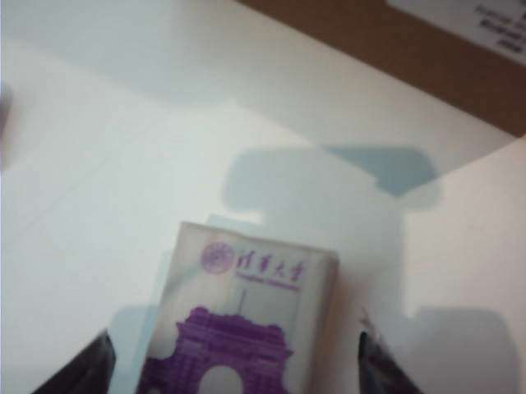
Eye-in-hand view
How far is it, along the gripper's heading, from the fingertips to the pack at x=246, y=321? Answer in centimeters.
About 1.3 centimeters

